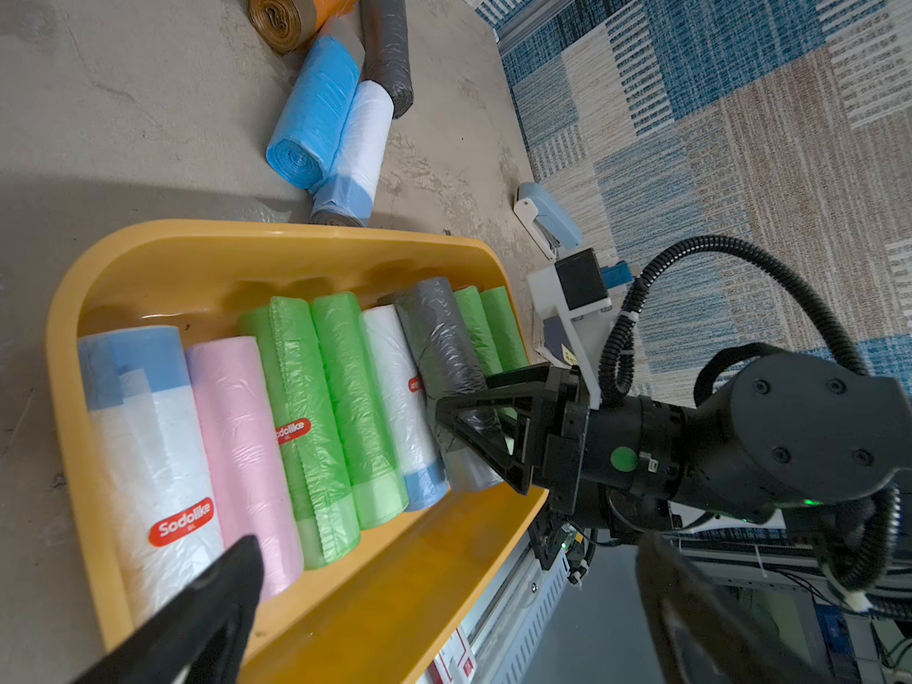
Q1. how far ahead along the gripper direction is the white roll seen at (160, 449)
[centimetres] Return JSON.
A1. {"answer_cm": 6.6}

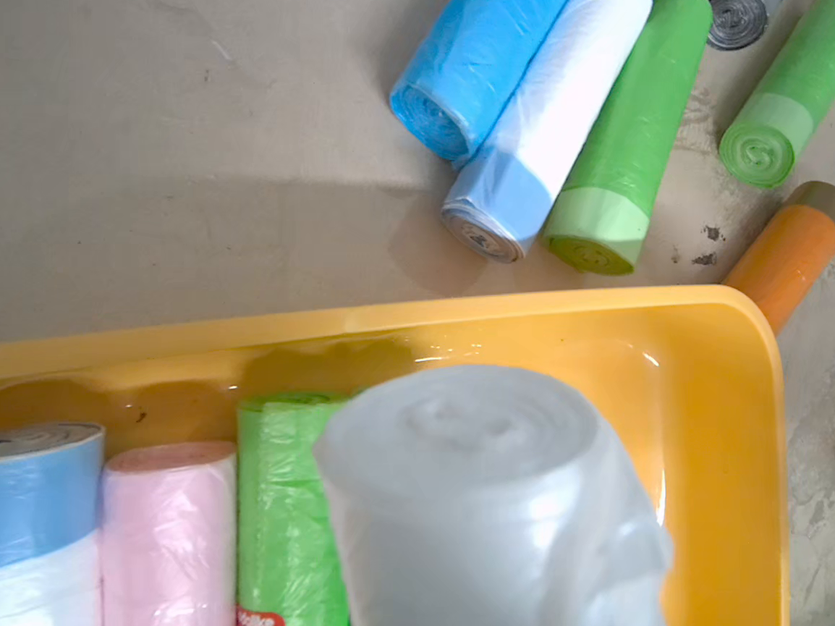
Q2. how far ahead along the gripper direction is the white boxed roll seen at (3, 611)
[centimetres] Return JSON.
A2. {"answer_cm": 2.3}

